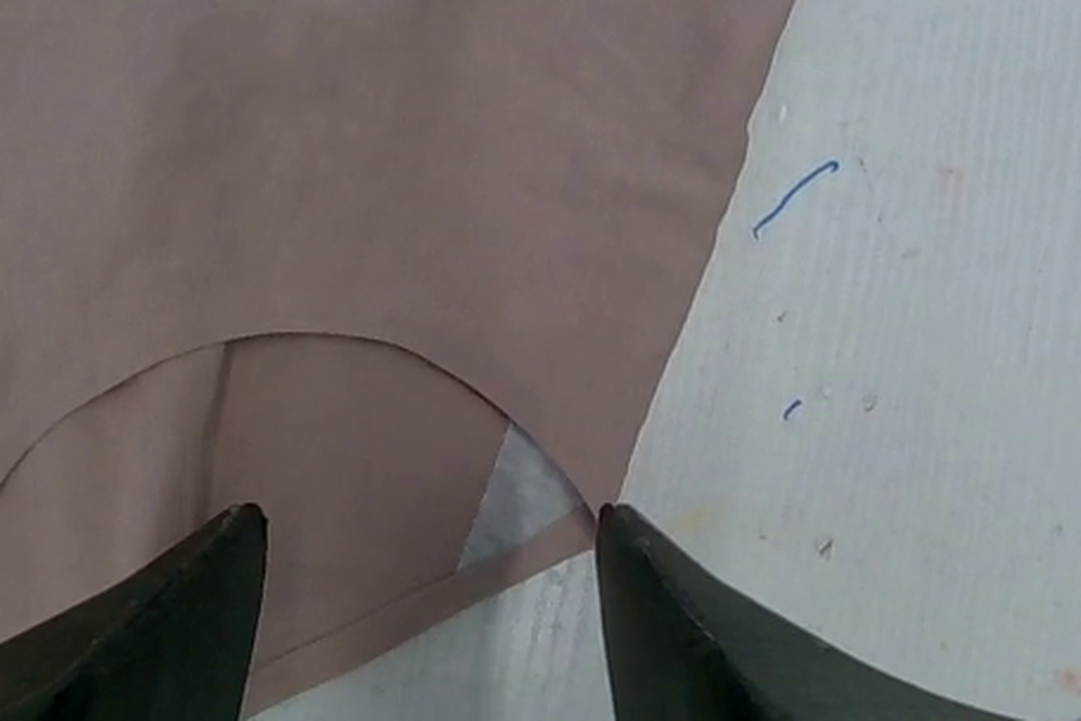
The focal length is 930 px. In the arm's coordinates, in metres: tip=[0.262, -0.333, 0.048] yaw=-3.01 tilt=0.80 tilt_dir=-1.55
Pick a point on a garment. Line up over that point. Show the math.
Garment: at (197, 152)
Spot straight below the gripper: (420, 483)
Offset right in the image ≈ -0.041 m
Offset up in the image ≈ 0.063 m
Image right, in the arm's axes = (cos(yaw), sin(yaw)) = (cos(-3.01), sin(-3.01)) = (-0.991, -0.131)
Image up, in the arm's axes = (-sin(yaw), cos(yaw)) = (0.131, -0.991)
Move = offset right × image right + offset up × image up = -0.041 × (-0.991, -0.131) + 0.063 × (0.131, -0.991) = (0.049, -0.057) m
Goal = tip + move = (0.262, -0.333) + (0.049, -0.057) = (0.311, -0.390) m
Distance to move = √(0.049² + (-0.057)²) = 0.075 m
Lined up before the move (within 0.02 m)? 0.075 ≥ 0.02, so no
